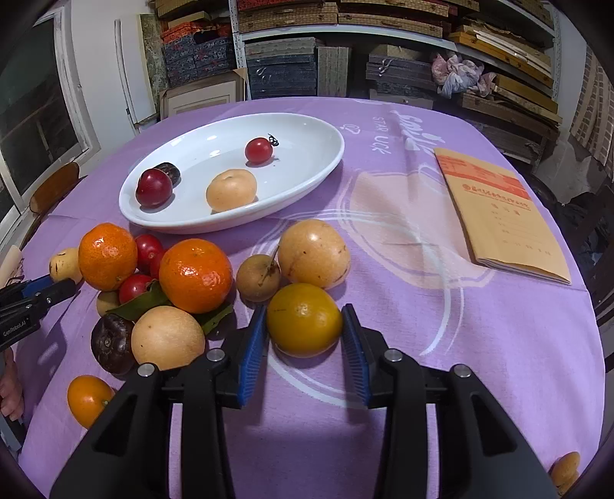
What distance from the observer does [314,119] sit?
0.272 m

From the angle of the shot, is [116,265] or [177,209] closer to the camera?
[116,265]

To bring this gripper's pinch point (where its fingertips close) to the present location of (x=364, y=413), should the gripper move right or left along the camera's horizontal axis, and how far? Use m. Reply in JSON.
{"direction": "right", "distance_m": 0.030}

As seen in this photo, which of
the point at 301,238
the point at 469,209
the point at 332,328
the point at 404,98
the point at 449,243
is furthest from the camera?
the point at 404,98

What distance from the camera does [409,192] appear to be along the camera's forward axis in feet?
0.703

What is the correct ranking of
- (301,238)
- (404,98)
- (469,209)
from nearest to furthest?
(301,238) < (469,209) < (404,98)

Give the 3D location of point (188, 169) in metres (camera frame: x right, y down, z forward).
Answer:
(-0.151, -0.110, 0.269)

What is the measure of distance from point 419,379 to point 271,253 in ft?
0.435

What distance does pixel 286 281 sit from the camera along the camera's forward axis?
0.460 feet

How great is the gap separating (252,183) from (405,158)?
204mm

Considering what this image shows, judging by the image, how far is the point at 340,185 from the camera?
22.6 cm

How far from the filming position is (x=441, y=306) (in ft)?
0.434

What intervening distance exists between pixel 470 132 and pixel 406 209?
41.9cm

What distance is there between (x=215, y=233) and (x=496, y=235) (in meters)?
0.253

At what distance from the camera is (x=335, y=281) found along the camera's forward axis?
126 millimetres

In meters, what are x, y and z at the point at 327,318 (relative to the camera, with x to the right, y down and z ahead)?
(0.011, 0.030, 0.104)

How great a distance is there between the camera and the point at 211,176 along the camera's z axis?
9.69 inches

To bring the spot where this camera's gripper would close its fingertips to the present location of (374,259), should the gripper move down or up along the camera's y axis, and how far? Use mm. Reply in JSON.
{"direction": "up", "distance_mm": 32}

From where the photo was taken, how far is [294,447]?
3.45 inches

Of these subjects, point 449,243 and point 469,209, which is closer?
point 449,243

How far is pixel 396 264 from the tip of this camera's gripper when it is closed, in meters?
0.076

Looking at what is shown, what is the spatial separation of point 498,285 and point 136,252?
0.887ft

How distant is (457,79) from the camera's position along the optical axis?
0.702 m

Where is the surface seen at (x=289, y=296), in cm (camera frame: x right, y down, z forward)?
(-0.7, 2.1, 11.0)

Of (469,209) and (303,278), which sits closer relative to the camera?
(303,278)

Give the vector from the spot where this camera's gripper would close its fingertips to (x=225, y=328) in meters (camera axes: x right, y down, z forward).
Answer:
(-0.049, 0.010, 0.005)

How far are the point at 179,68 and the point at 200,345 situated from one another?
5.850 ft
